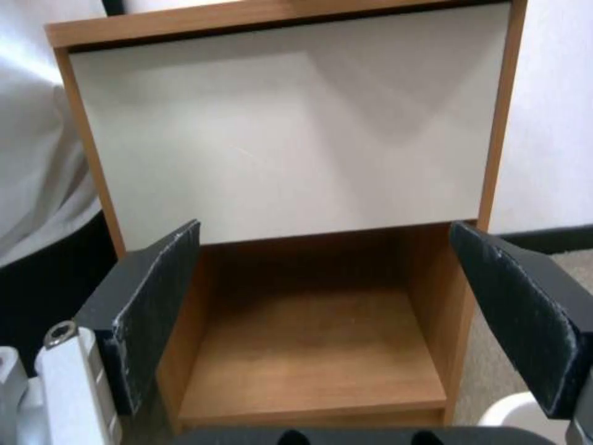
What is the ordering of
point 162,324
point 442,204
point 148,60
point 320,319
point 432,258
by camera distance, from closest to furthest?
1. point 162,324
2. point 148,60
3. point 442,204
4. point 432,258
5. point 320,319

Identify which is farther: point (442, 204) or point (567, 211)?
point (567, 211)

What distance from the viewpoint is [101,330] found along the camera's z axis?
7.2cm

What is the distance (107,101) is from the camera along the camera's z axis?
0.254m

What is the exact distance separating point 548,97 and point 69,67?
2.490 feet

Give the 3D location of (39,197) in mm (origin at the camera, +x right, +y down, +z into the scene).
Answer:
(-249, -18, 287)

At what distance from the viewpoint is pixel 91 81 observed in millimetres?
248

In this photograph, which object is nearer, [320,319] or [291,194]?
[291,194]

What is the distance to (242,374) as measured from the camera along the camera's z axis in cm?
46.1

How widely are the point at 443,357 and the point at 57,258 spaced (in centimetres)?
46.4

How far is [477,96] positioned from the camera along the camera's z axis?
0.251m

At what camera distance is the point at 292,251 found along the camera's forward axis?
65.8 centimetres

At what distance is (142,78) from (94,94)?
0.045m

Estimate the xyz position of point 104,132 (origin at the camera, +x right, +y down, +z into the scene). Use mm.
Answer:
(-170, -59, 263)

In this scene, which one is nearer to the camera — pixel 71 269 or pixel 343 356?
pixel 71 269

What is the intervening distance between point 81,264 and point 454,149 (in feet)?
1.311

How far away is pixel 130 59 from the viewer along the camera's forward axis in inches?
9.49

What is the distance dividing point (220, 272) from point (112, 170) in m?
0.374

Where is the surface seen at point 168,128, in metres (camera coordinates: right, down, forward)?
(-0.113, -0.061, 0.262)

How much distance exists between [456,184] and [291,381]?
304mm

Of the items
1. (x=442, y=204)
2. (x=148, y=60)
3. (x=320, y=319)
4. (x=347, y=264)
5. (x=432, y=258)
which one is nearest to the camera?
(x=148, y=60)

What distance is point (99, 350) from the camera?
0.072m

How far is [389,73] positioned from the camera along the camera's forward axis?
0.244 metres
